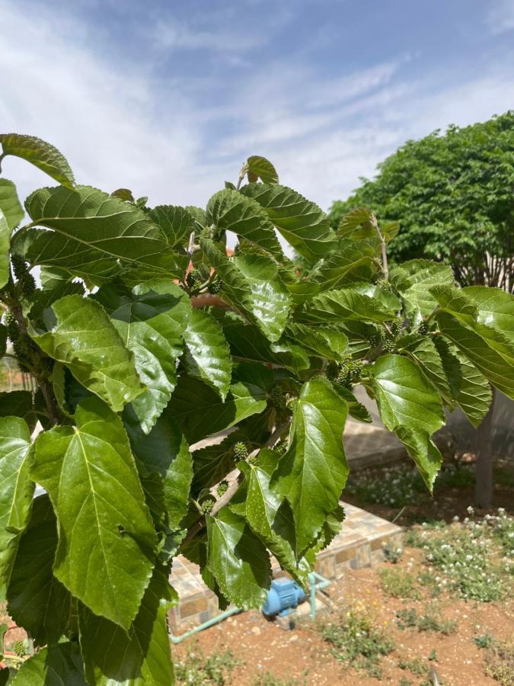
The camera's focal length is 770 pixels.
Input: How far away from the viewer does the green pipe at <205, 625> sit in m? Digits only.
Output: 4.76
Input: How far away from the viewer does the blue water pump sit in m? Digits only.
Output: 4.81
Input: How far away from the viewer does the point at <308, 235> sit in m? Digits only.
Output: 2.35
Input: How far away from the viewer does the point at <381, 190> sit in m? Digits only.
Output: 6.55
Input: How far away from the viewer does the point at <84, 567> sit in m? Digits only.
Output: 2.00
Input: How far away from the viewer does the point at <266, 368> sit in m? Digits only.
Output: 2.28
